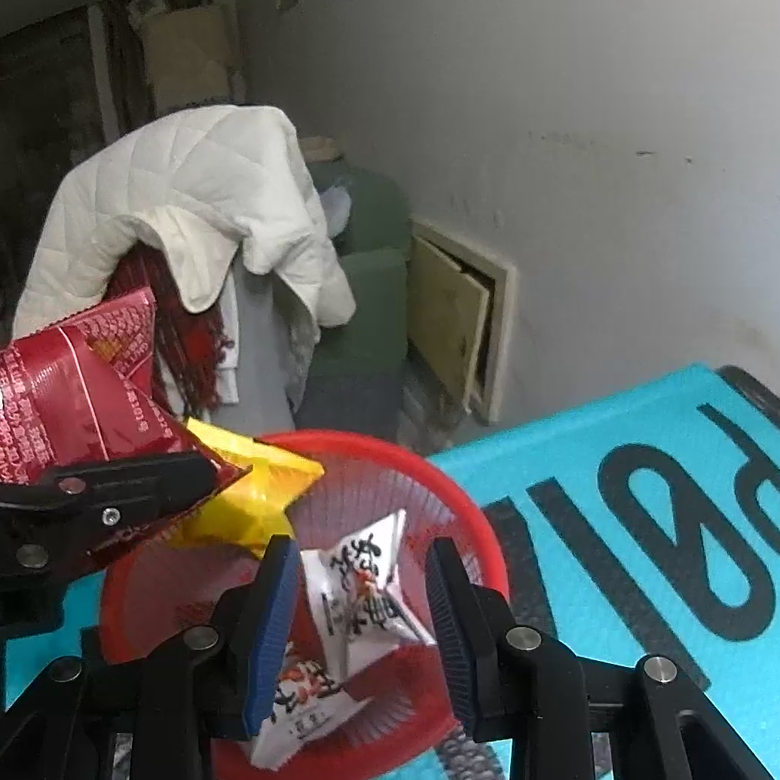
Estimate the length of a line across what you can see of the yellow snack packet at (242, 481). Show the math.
Actual size: about 5.3 cm
Opposite edges: (222, 543), (256, 441)
Size in pixels = sqrt((256 - 222)^2 + (543 - 441)^2) = 108 px
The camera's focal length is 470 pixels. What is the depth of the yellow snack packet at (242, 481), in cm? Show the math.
Depth = focal length * actual size / size in pixels = 470 * 5.3 / 108 = 23.1 cm
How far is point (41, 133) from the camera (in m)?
2.145
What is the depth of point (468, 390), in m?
0.986
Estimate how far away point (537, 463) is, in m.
0.295
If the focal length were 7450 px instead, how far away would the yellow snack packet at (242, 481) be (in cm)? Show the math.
Depth = focal length * actual size / size in pixels = 7450 * 5.3 / 108 = 365.6 cm
